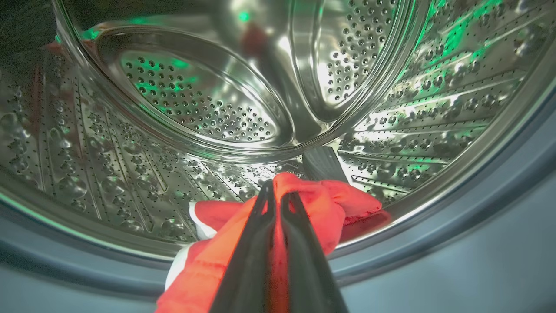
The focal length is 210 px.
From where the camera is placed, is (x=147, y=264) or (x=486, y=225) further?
(x=147, y=264)

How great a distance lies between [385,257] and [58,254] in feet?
0.727

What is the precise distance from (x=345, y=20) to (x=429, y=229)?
325mm

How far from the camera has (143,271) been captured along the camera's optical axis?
153 millimetres

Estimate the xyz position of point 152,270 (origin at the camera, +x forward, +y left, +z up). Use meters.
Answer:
(0.155, 0.097, -0.076)

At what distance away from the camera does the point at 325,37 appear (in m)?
0.338

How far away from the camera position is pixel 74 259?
0.133m

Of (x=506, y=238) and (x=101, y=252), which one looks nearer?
(x=506, y=238)

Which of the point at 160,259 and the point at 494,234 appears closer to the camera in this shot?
the point at 494,234

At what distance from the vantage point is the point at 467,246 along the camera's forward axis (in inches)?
4.92

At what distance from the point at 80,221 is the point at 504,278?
266 mm

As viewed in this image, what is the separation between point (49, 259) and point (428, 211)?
0.256 metres

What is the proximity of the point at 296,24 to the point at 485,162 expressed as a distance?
1.055 feet

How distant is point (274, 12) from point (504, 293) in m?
0.398

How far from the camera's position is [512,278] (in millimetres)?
105

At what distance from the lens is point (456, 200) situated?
13.7 cm

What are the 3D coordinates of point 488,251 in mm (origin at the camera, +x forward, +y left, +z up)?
(115, -119, -47)

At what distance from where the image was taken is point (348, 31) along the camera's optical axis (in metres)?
0.323

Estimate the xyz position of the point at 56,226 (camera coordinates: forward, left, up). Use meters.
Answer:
(0.130, 0.147, -0.038)

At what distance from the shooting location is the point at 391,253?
0.500ft

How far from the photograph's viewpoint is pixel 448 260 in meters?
0.130
